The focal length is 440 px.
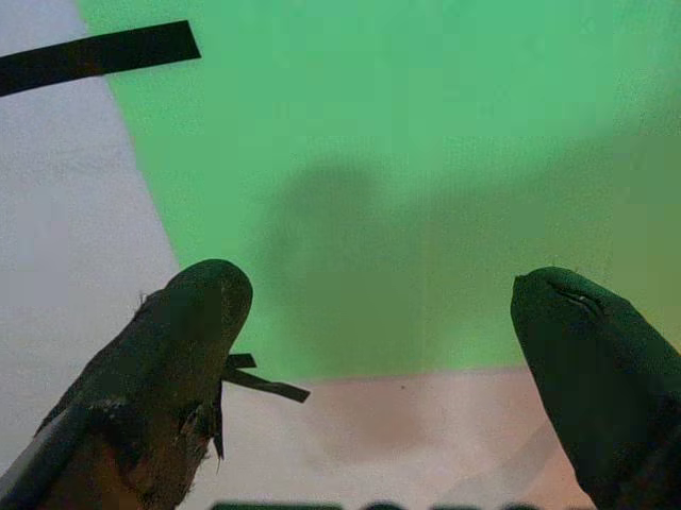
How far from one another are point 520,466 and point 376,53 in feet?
1.36

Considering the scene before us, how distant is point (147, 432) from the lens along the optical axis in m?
0.06

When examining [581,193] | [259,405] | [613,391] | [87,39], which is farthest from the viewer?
[259,405]

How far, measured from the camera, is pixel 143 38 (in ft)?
0.69

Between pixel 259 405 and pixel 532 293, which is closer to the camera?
pixel 532 293

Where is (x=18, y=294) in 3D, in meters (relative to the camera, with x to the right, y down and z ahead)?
(-0.227, 0.028, 0.299)

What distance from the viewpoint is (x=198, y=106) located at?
0.754ft

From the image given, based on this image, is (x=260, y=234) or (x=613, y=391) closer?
(x=613, y=391)

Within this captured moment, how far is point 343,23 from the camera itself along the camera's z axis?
0.21 metres

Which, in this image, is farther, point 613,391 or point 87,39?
point 87,39

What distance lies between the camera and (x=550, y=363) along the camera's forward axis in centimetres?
8.2

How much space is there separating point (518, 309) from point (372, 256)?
18.8cm

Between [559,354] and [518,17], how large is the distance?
0.19 meters

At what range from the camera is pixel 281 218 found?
268 mm

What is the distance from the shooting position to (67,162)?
0.25 meters

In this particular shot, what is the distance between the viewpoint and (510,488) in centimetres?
45.8

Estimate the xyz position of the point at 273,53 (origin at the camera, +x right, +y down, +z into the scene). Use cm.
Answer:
(-3.6, -10.1, 21.7)

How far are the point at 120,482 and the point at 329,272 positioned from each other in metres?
0.24

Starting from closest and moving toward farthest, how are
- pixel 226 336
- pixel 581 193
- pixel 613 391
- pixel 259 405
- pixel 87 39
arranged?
pixel 613 391 < pixel 226 336 < pixel 87 39 < pixel 581 193 < pixel 259 405

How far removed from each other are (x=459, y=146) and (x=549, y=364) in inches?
7.24

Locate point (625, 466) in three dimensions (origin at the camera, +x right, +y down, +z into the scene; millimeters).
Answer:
(41, 31, 62)

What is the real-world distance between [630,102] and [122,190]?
0.29 meters

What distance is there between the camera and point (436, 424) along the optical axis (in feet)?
1.28
